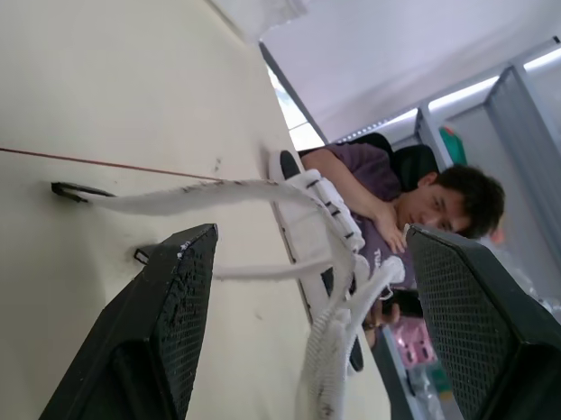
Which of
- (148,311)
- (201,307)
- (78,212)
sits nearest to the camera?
(148,311)

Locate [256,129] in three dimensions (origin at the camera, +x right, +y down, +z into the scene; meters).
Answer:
(-0.031, -0.105, 0.461)

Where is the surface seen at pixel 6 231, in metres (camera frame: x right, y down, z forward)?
(-0.086, 0.007, 0.110)

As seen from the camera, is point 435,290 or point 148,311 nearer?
point 148,311

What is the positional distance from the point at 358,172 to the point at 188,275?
1012 millimetres

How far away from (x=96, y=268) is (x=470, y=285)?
0.127m

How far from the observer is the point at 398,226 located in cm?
106.8

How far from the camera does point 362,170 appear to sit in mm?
1056

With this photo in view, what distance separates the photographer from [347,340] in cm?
10.7

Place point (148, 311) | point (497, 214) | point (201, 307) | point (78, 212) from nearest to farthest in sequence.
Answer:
point (148, 311), point (201, 307), point (78, 212), point (497, 214)

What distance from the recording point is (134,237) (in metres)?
0.161

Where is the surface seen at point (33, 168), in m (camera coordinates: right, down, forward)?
(-0.089, -0.015, 0.127)

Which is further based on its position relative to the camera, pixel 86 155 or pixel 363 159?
pixel 363 159

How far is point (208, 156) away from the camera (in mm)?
280

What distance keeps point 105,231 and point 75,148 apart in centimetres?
3.8

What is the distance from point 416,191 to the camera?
3.526ft

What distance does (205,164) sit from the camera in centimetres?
26.8

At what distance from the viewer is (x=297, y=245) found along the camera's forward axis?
15.41 inches

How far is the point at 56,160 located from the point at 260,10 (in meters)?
0.429

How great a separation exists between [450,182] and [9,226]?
42.28 inches

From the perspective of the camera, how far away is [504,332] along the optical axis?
0.060 m

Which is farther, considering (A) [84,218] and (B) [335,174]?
(B) [335,174]
